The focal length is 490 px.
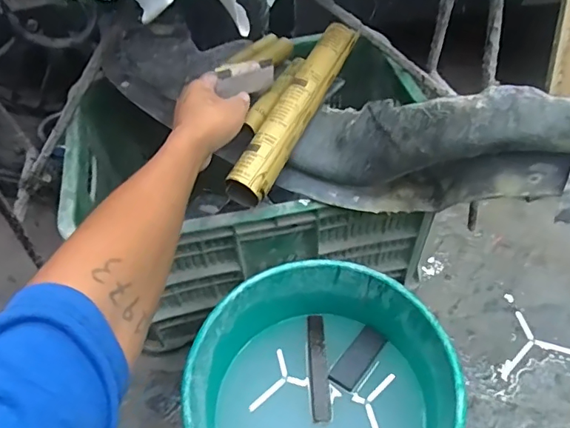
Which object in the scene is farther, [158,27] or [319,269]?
[158,27]

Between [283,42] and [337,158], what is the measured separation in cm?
22.7

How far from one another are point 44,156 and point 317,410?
0.51 m

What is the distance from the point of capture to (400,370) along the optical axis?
1.906ft

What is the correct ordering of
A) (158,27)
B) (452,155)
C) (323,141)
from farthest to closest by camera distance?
(158,27) → (323,141) → (452,155)

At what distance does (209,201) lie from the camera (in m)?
0.93

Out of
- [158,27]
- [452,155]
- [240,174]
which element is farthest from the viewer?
[158,27]

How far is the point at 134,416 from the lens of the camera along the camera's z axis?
0.71 meters

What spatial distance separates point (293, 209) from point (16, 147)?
56.7 centimetres

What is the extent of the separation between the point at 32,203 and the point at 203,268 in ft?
0.98

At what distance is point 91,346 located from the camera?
0.847 ft

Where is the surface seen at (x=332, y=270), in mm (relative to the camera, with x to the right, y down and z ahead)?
(55, 66, 571)

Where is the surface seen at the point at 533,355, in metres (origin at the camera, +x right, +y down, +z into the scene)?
(0.373, 0.213, 0.730)

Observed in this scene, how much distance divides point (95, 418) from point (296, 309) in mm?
403

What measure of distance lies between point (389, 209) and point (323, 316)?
178mm

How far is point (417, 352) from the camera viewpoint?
555 mm

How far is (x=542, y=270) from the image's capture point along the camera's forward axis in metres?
0.82

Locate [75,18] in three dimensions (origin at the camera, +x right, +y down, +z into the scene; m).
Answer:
(-0.363, -0.340, 0.843)

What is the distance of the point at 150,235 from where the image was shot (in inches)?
13.45

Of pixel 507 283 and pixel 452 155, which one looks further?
pixel 507 283

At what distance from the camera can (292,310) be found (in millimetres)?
625

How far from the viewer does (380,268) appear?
2.416ft

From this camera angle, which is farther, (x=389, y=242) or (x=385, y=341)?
(x=389, y=242)
